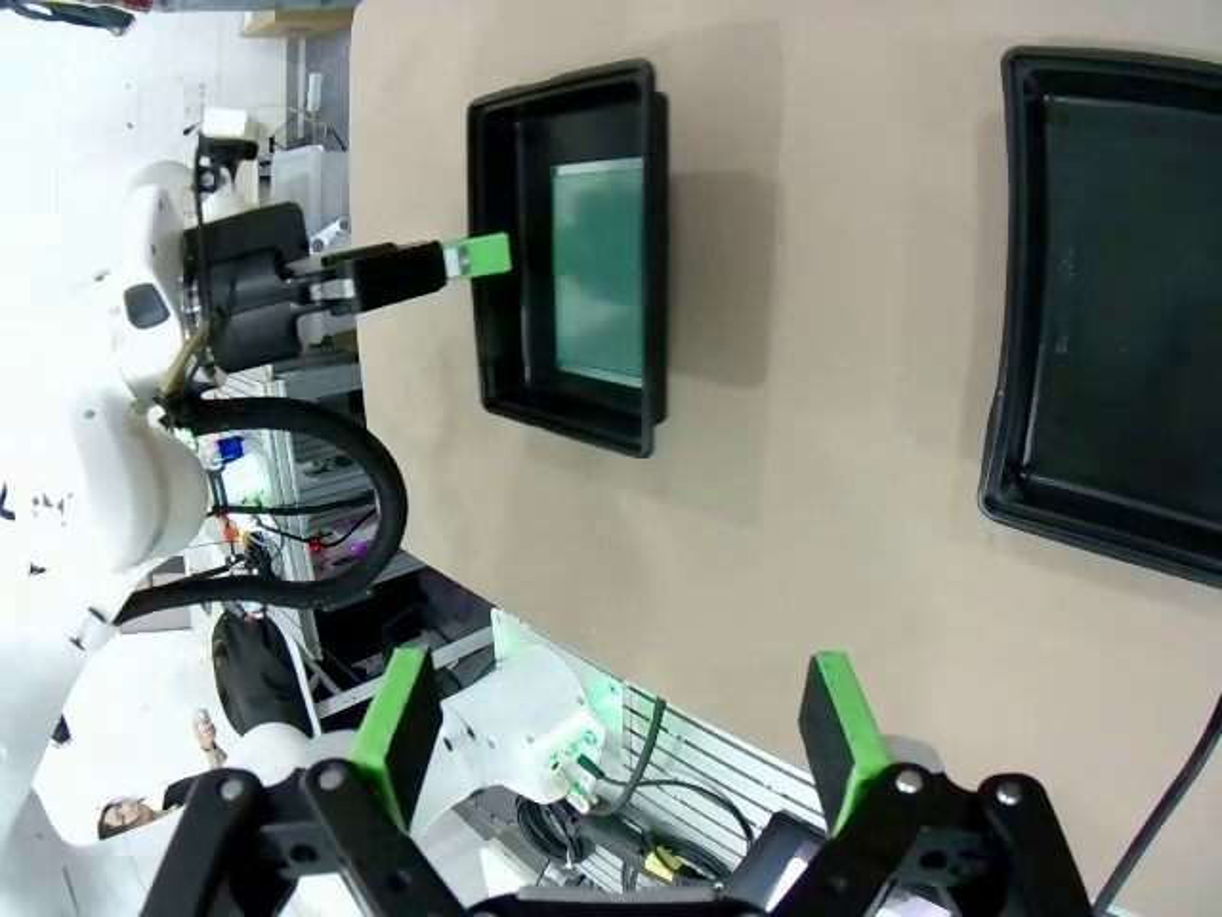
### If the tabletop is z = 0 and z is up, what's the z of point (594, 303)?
1.1 in.

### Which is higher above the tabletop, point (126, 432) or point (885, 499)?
Point (126, 432).

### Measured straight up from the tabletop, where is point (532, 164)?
1.6 in.

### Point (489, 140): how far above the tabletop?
2.6 in.

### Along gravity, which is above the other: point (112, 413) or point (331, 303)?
Point (112, 413).

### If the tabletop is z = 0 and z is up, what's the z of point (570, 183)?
1.4 in.

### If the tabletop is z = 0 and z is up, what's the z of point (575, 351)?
0.9 in.

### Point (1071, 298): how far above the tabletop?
0.0 in.

